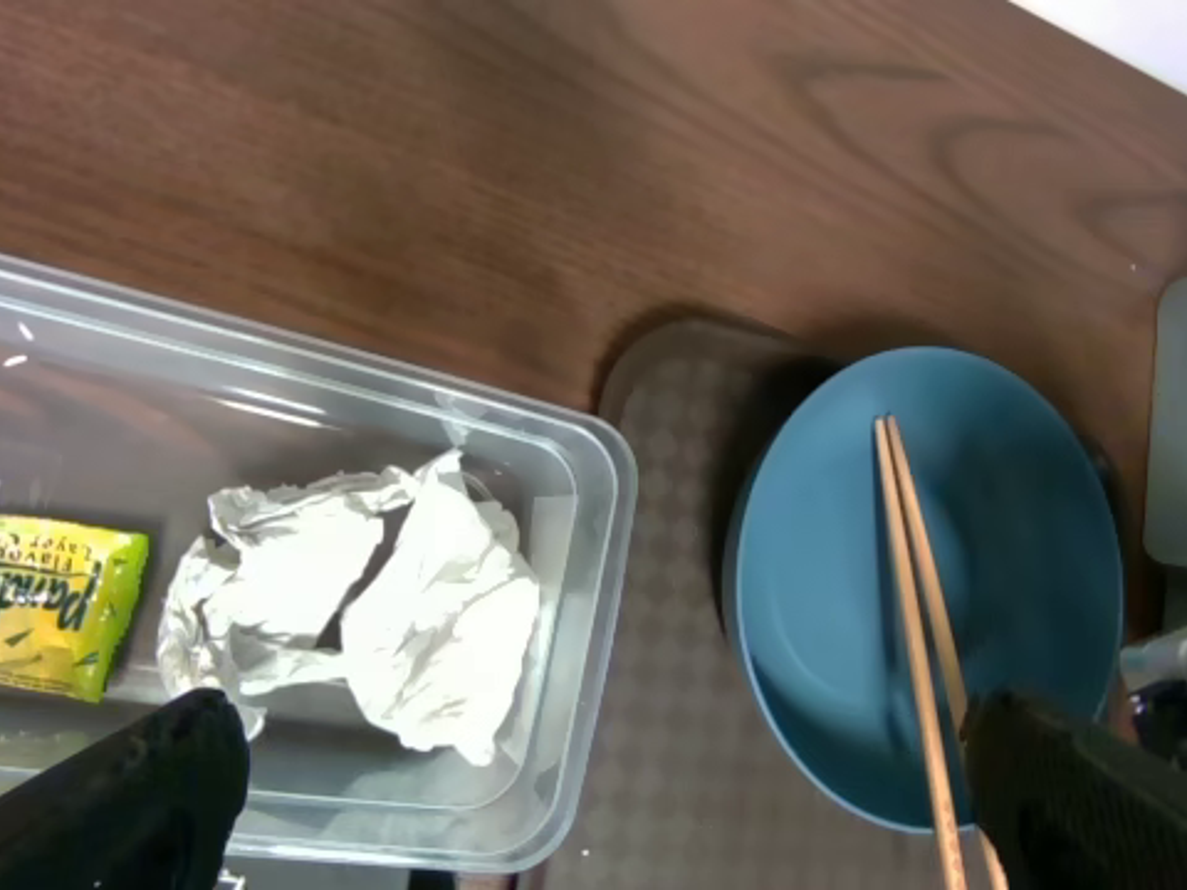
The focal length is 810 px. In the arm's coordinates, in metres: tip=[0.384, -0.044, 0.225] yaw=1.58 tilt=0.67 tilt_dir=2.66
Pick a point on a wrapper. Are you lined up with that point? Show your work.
Wrapper: at (1, 594)
Going straight down, the gripper lands at: (396, 608)
Offset right in the picture ~ -0.125 m
Offset up in the picture ~ 0.005 m
Picture right, in the arm's axes = (cos(yaw), sin(yaw)) = (cos(1.58), sin(1.58)) = (-0.009, 1.000)
Picture up, in the arm's axes = (-sin(yaw), cos(yaw)) = (-1.000, -0.009)
Move = offset right * picture right + offset up * picture up = -0.125 * (-0.009, 1.000) + 0.005 * (-1.000, -0.009) = (-0.004, -0.125) m
Target = tip + move = (0.384, -0.044) + (-0.004, -0.125) = (0.380, -0.169) m
Length of the move = sqrt((-0.004)**2 + (-0.125)**2) = 0.125 m
Lined up (within 0.02 m)? 0.125 >= 0.02, so no
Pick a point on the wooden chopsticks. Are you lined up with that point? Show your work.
Wooden chopsticks: at (913, 594)
Going straight down, the gripper lands at: (396, 608)
Offset right in the picture ~ 0.228 m
Offset up in the picture ~ 0.002 m
Picture right, in the arm's axes = (cos(yaw), sin(yaw)) = (cos(1.58), sin(1.58)) = (-0.009, 1.000)
Picture up, in the arm's axes = (-sin(yaw), cos(yaw)) = (-1.000, -0.009)
Move = offset right * picture right + offset up * picture up = 0.228 * (-0.009, 1.000) + 0.002 * (-1.000, -0.009) = (-0.004, 0.228) m
Target = tip + move = (0.384, -0.044) + (-0.004, 0.228) = (0.380, 0.184) m
Length of the move = sqrt((-0.004)**2 + 0.228**2) = 0.228 m
Lined up (within 0.02 m)? 0.228 >= 0.02, so no
